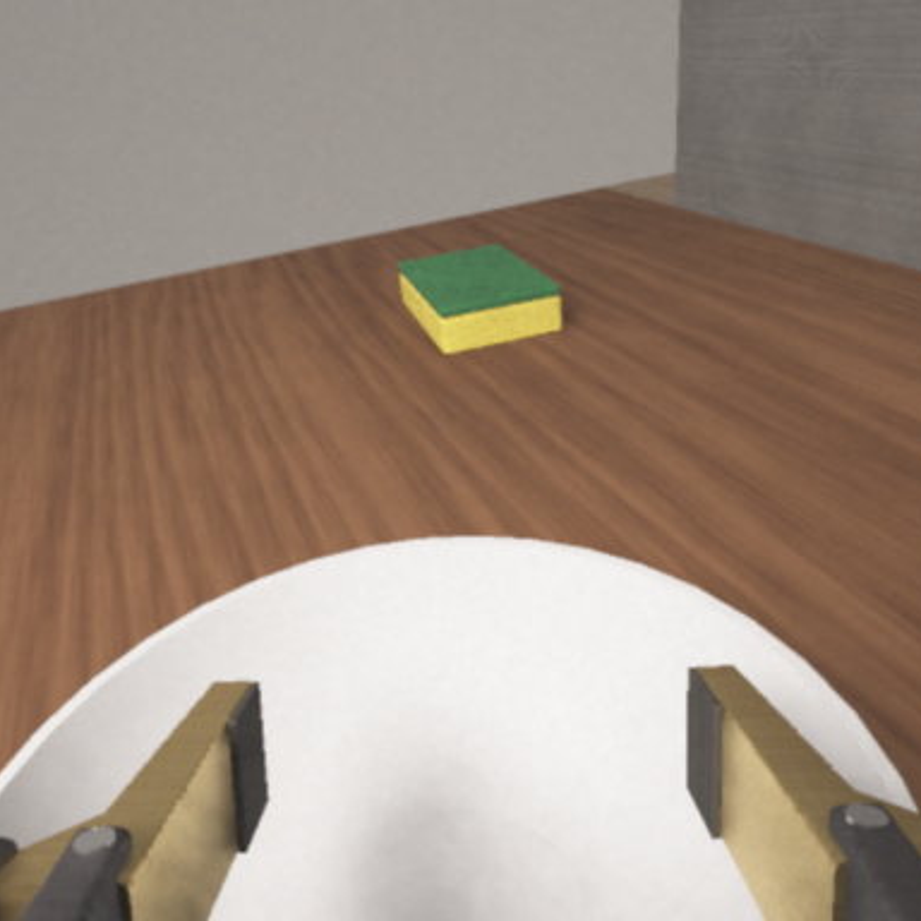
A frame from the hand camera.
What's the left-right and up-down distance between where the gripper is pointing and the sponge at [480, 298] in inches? 0.3 to the right, 3.7 up
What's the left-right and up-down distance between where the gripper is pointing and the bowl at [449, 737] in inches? 0.2 to the left, 1.1 down
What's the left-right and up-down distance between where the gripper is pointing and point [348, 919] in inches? 1.0 to the left, 2.0 down
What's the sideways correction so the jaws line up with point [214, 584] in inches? 3.6 to the left
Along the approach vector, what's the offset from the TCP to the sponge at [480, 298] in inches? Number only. 12.5
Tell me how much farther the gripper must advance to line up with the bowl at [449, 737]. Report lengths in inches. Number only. 2.0
